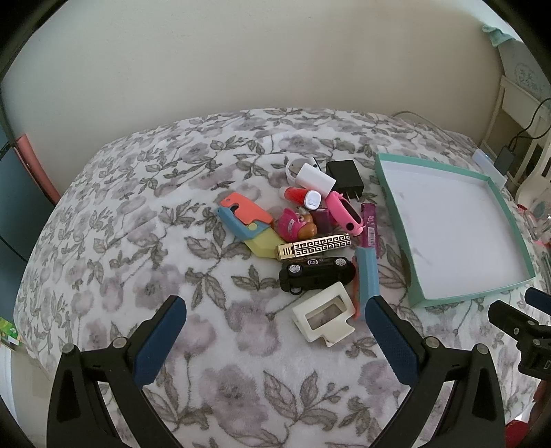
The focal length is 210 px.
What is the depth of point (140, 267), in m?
0.245
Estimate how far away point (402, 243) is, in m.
0.217
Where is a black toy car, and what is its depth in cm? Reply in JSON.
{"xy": [316, 273], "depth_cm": 19.5}
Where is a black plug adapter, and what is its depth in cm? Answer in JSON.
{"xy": [349, 184], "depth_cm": 26.2}
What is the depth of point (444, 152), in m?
0.343
